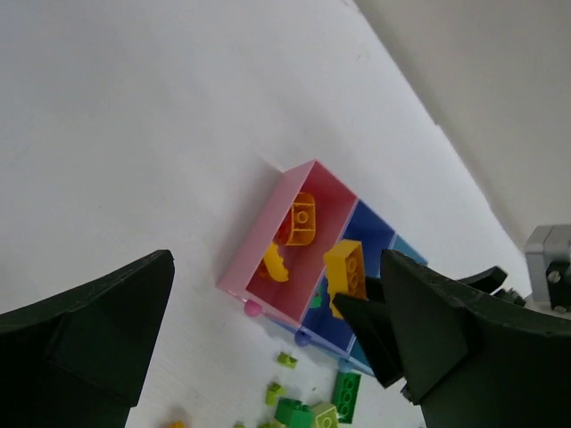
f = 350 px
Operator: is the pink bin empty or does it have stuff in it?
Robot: it has a few pieces in it, with room to spare.
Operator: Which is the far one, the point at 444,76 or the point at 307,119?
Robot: the point at 444,76
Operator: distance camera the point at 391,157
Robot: around 55.8 centimetres
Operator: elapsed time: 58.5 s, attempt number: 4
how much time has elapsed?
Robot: 58.5 s
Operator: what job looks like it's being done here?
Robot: it looks like toy bricks are being sorted into colored bins.
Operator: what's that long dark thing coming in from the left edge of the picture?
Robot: one of the gripper's fingers
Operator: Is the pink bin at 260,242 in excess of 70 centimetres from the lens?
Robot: no
